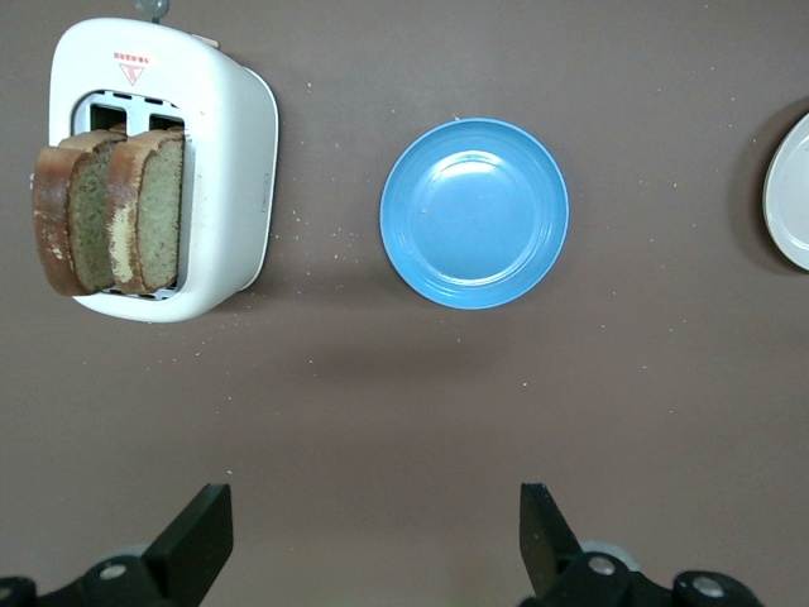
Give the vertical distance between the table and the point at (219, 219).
15.5 centimeters
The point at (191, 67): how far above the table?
16.1 centimeters
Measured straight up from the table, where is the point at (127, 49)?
16.4 centimeters
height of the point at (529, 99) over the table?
0.0 centimeters
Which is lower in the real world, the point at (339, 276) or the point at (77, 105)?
The point at (339, 276)
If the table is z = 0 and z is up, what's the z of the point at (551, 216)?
1.7 centimeters
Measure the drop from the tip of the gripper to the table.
40.1 centimeters
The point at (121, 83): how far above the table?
16.3 centimeters
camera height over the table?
54.5 centimeters
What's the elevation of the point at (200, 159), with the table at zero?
16.3 centimeters
